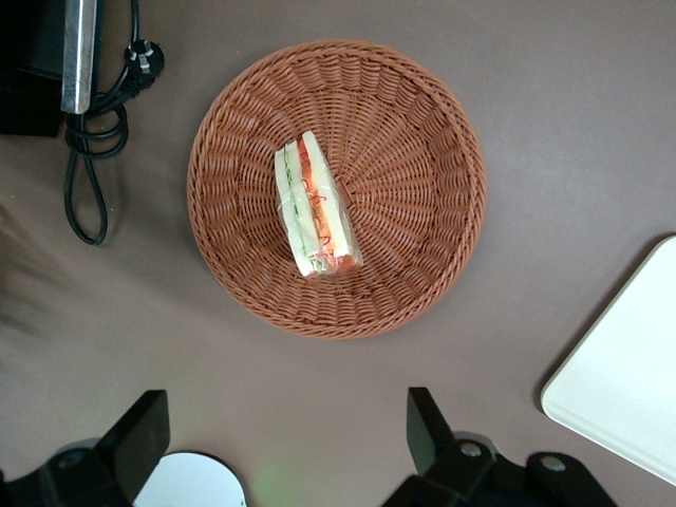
nearest to cam (the surface at (423, 172)|the sandwich @ (318, 206)) ... the sandwich @ (318, 206)
the surface at (561, 156) to the surface at (540, 344) dist ... 22 cm
depth at the surface at (543, 142) ... 43 cm
farthest of the round reddish-brown wicker basket @ (424, 160) and the surface at (22, 363) ... the surface at (22, 363)
the surface at (540, 344) z distance from camera ... 49 cm
